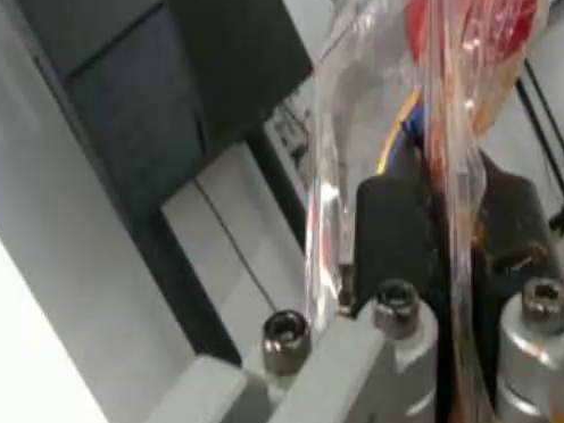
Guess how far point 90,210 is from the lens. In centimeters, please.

94.9 centimeters

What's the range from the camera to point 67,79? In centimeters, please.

69.4 centimeters

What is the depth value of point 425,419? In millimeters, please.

89 millimeters

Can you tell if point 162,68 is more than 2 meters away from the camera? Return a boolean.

False

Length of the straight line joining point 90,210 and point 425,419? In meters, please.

0.917 meters

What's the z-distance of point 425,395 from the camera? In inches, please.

3.5 inches

